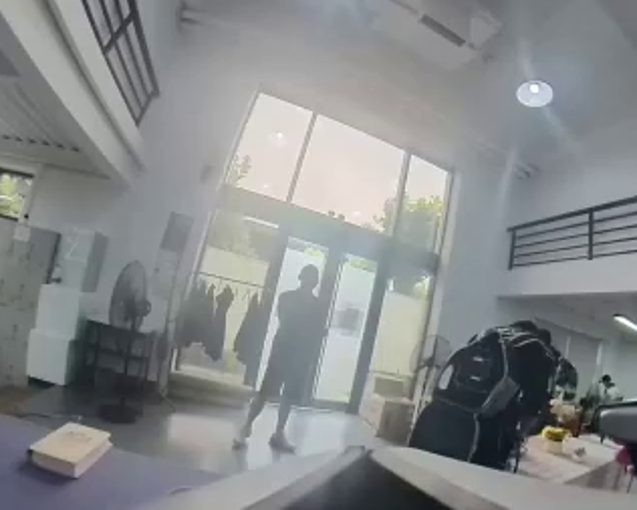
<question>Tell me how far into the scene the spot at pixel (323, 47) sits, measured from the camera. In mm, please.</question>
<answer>It's 4124 mm away.</answer>
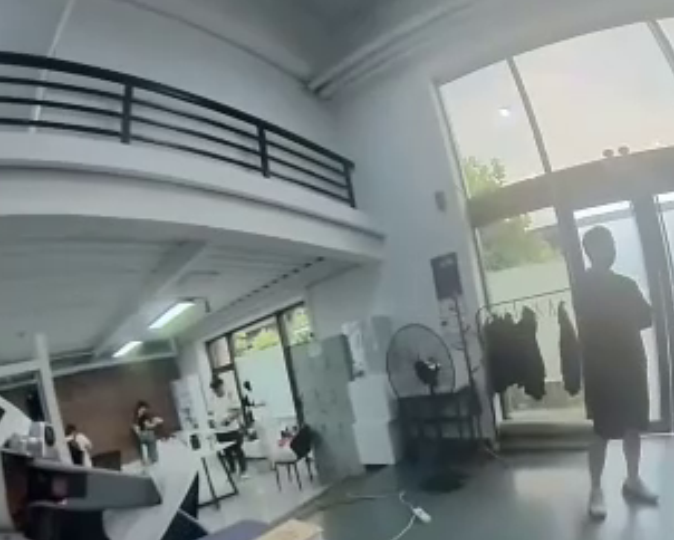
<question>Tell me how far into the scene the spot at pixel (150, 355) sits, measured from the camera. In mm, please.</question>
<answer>It's 5435 mm away.</answer>
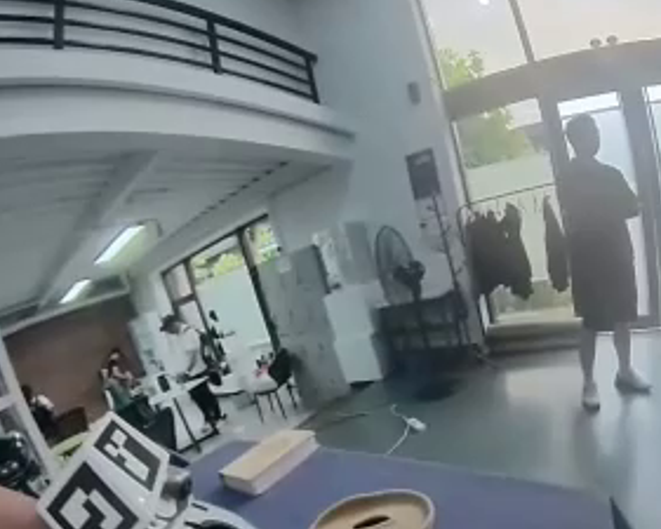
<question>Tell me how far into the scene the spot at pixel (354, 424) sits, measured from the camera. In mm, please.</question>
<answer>It's 2726 mm away.</answer>
